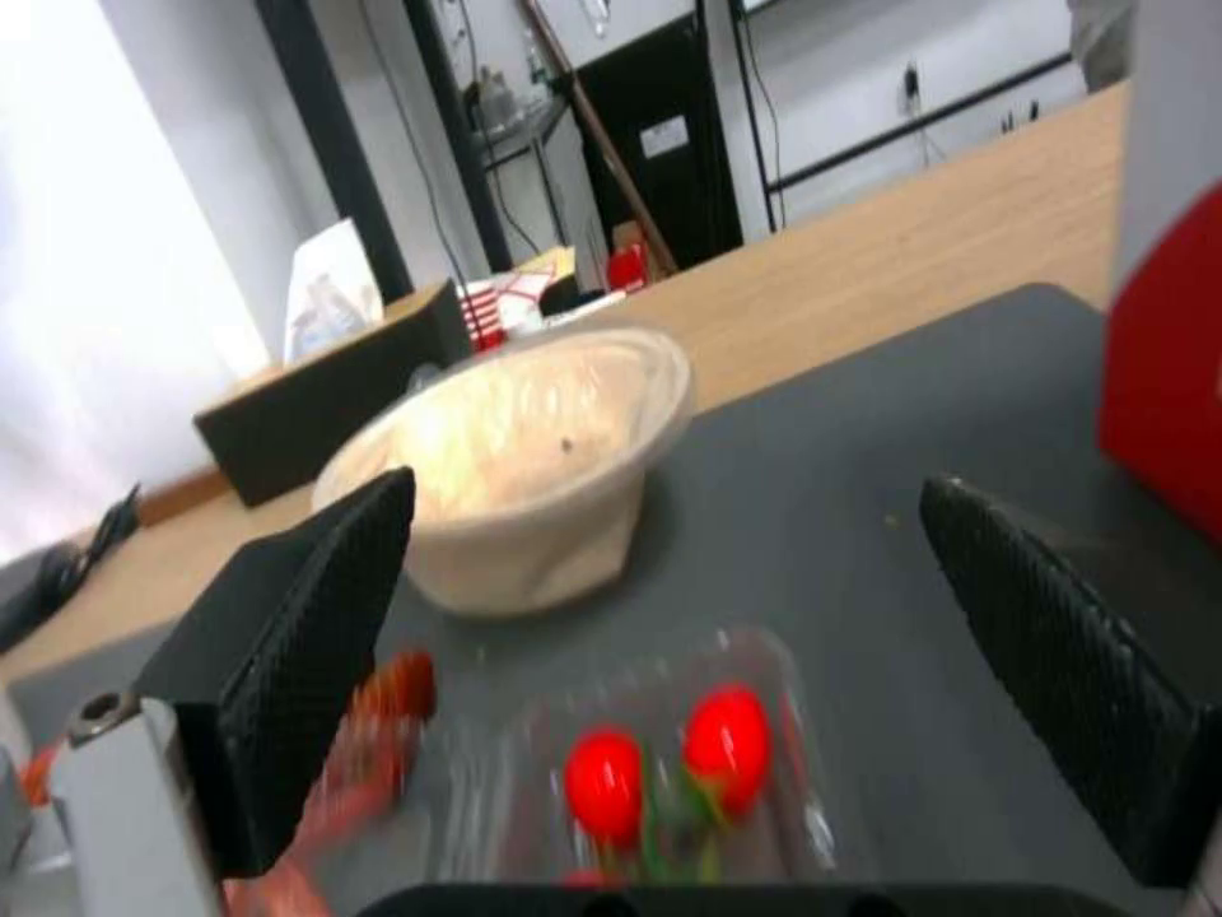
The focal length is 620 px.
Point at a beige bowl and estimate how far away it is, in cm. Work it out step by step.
Pixel: (528, 447)
Opposite edges: (466, 365), (580, 593)
Size in pixels = sqrt((580 - 466)^2 + (593 - 365)^2) = 255 px
Real size ≈ 14.7 cm
Distance from the camera = focal length * real size / size in pixels = 620 * 14.7 / 255 = 35.7 cm
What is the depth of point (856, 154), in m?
2.17
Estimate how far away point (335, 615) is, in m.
0.09
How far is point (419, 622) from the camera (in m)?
0.34
